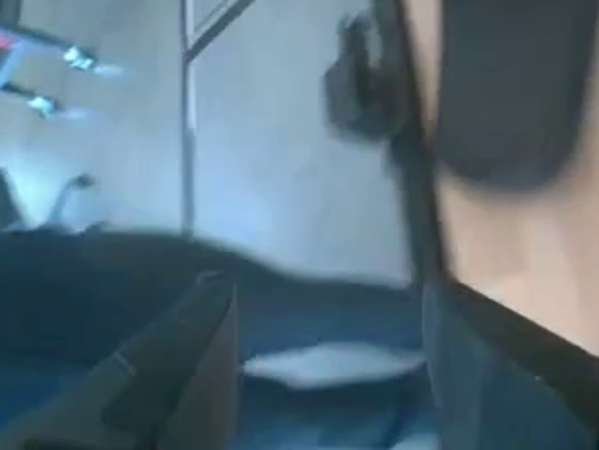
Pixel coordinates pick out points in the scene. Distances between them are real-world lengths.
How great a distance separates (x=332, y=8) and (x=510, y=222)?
1.665 metres

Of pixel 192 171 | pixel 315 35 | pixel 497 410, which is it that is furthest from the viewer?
pixel 192 171

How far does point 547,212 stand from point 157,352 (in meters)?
0.297

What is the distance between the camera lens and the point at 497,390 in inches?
3.02

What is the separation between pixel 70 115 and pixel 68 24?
2.236ft

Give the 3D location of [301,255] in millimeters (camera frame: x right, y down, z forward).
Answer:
(4, 84, 1814)

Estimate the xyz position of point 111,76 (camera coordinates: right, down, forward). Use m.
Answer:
(-0.983, -0.775, 3.226)

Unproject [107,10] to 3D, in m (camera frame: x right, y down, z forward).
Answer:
(-1.079, -1.204, 3.450)

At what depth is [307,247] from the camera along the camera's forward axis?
179.7 cm

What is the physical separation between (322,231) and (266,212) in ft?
0.926

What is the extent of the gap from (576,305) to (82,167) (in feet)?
10.833

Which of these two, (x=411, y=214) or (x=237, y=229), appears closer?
(x=411, y=214)

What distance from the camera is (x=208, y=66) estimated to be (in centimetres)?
243.7

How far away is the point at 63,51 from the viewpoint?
3.418m

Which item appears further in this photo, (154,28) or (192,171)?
(154,28)

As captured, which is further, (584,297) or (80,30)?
(80,30)

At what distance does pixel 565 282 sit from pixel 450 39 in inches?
5.93

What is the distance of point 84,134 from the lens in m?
3.390

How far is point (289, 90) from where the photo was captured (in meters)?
1.985

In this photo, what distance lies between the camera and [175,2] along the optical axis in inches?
109.21

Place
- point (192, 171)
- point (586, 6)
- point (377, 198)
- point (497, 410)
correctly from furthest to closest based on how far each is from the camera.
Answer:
point (192, 171) → point (377, 198) → point (586, 6) → point (497, 410)

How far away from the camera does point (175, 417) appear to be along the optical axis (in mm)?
60

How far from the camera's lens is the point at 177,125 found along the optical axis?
2.544 m
